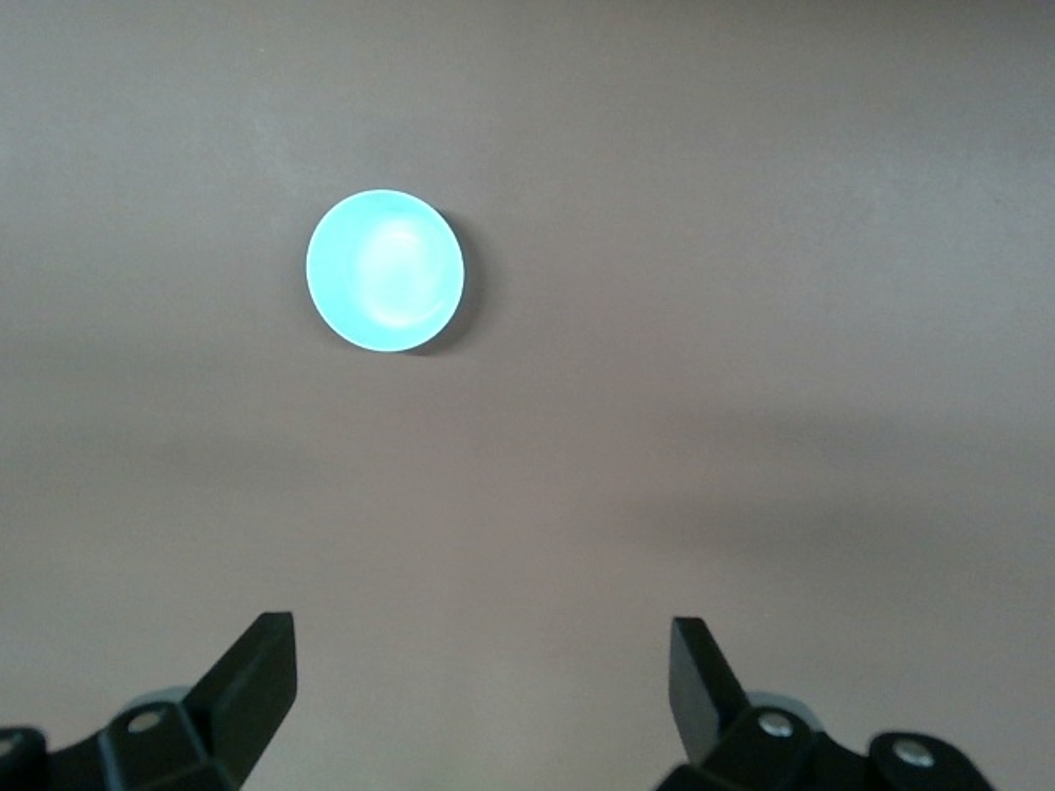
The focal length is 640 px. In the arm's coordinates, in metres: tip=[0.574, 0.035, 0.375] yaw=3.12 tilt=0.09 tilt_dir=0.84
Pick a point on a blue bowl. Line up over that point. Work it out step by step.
Blue bowl: pixel (386, 267)
Going straight down, the gripper lands at: (541, 386)
Offset right in the picture: about -0.123 m
Offset up in the picture: about 0.098 m
Picture right, in the arm's axes = (cos(yaw), sin(yaw)) = (cos(3.12), sin(3.12)) = (-1.000, 0.022)
Picture up, in the arm's axes = (-sin(yaw), cos(yaw)) = (-0.022, -1.000)
Move = offset right * picture right + offset up * picture up = -0.123 * (-1.000, 0.022) + 0.098 * (-0.022, -1.000) = (0.121, -0.101) m
Target = tip + move = (0.574, 0.035) + (0.121, -0.101) = (0.695, -0.066) m
Length of the move = sqrt(0.121^2 + (-0.101)^2) = 0.158 m
Lined up to begin with (within 0.02 m)? 0.158 >= 0.02, so no
